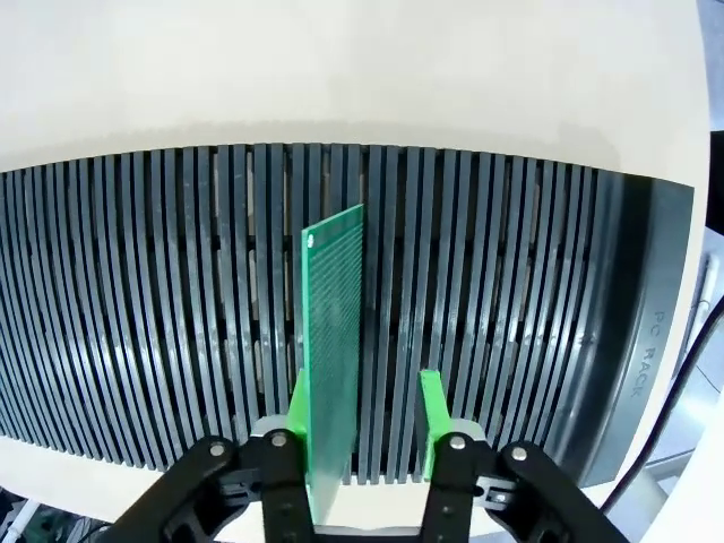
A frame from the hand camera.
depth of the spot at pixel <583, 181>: 16.8 centimeters.
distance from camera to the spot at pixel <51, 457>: 22.3 centimeters.
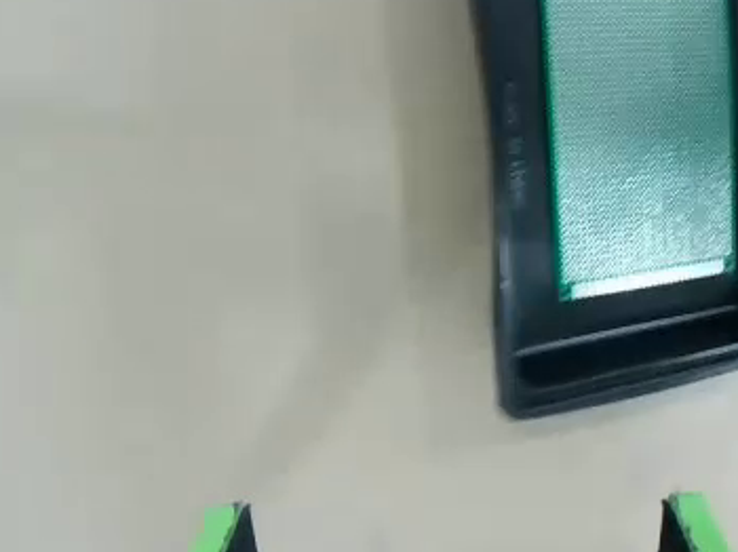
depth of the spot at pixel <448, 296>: 27.1 centimeters.
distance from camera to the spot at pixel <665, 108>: 26.8 centimeters.
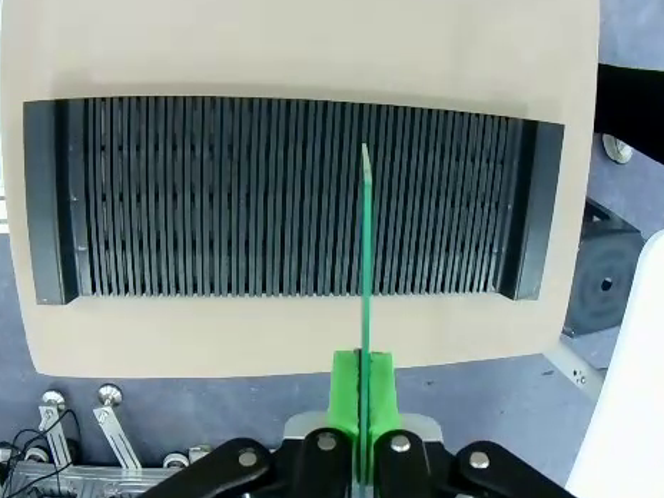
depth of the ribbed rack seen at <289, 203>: 44.5 centimeters.
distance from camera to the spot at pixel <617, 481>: 69.1 centimeters.
